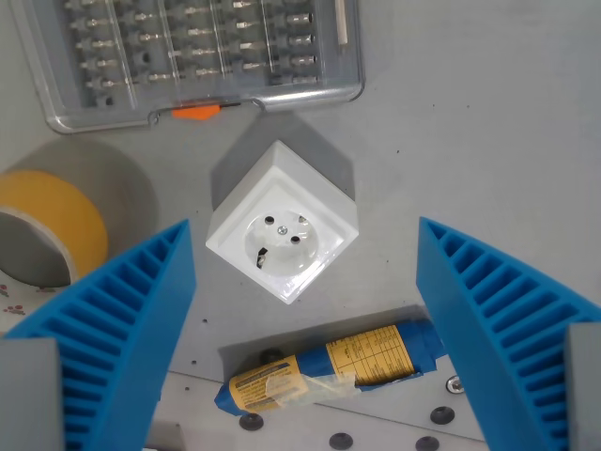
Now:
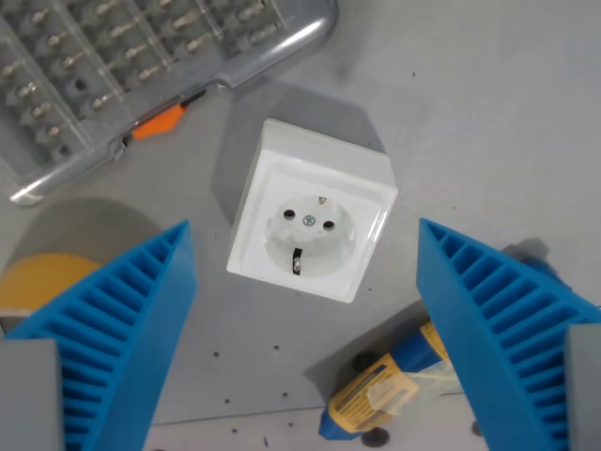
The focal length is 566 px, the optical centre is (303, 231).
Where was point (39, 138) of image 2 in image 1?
[93, 84]
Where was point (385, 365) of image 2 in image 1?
[288, 364]
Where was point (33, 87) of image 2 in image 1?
[109, 44]
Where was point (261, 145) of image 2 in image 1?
[271, 160]
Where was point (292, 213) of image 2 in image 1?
[271, 220]
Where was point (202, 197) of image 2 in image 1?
[199, 179]
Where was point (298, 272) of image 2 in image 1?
[260, 266]
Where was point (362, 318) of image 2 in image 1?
[284, 320]
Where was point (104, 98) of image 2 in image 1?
[163, 76]
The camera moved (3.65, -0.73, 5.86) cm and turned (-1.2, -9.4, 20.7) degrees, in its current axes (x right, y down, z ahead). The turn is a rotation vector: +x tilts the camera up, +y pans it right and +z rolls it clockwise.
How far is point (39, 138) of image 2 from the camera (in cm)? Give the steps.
Same point in image 1: (93, 84)
Lens distortion: small
With the camera's turn undone = (93, 84) rotated by (1.2, 9.4, -20.7) degrees = (153, 143)
Disparity in x = 153 - 39 = 114 px
Pixels from centre = 153 - 303 = -150 px
Depth = (focal length · move right - pixels from centre · move ahead) / disparity = (566 · 3.65 - (-150) · 5.86) / 114 = (2065.9 - (-879)) / 114 = 2944.9 / 114 = 25.8 cm
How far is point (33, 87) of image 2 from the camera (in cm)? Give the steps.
Same point in image 1: (109, 44)
Lens distortion: small
With the camera's turn undone = (109, 44) rotated by (1.2, 9.4, -20.7) degrees = (153, 102)
Disparity in x = 153 - 33 = 120 px
Pixels from centre = 153 - 303 = -150 px
Depth = (focal length · move right - pixels from centre · move ahead) / disparity = (566 · 3.65 - (-150) · 5.86) / 120 = (2065.9 - (-879)) / 120 = 2944.9 / 120 = 24.5 cm
